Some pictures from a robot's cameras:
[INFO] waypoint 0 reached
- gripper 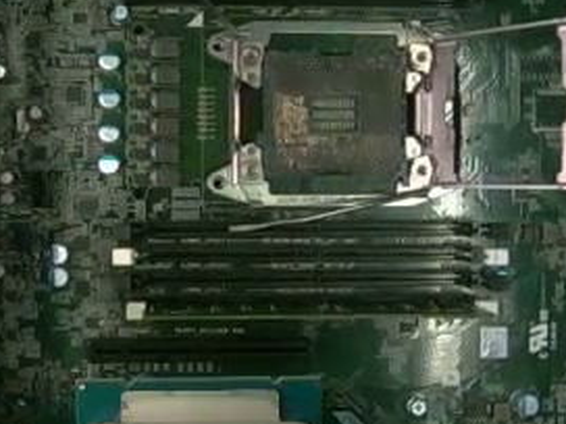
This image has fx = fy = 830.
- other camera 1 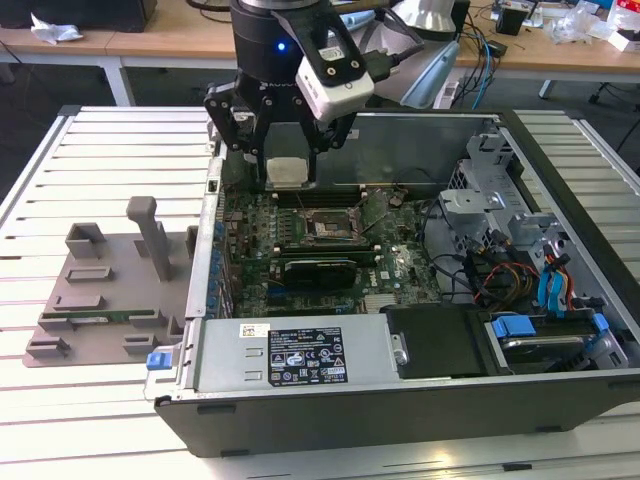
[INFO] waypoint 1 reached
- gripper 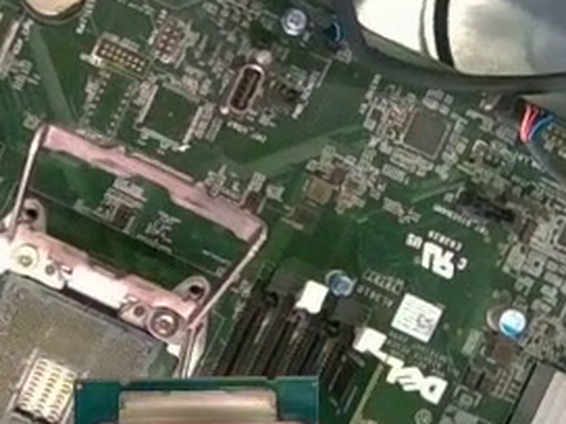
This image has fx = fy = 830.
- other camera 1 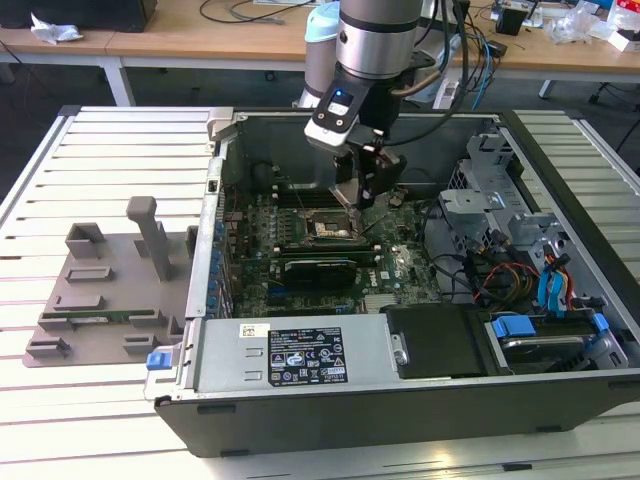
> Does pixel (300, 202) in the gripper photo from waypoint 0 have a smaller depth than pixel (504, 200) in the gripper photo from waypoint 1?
no
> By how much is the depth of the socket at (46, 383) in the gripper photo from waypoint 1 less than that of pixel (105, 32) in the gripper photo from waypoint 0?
8.0 cm
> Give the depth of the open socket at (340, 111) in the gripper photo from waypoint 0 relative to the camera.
approx. 34.5 cm
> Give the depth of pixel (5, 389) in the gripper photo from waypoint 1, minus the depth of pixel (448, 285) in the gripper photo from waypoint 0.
-10.8 cm
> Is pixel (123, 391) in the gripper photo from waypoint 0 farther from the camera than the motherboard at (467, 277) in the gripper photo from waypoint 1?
no
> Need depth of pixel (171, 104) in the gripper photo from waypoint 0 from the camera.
approx. 32.8 cm
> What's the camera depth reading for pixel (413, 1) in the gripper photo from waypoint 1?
approx. 27.8 cm
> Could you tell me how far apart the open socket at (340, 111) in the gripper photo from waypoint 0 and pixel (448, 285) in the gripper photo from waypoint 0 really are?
approx. 8.5 cm
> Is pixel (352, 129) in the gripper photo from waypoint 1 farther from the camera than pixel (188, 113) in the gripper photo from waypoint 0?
no
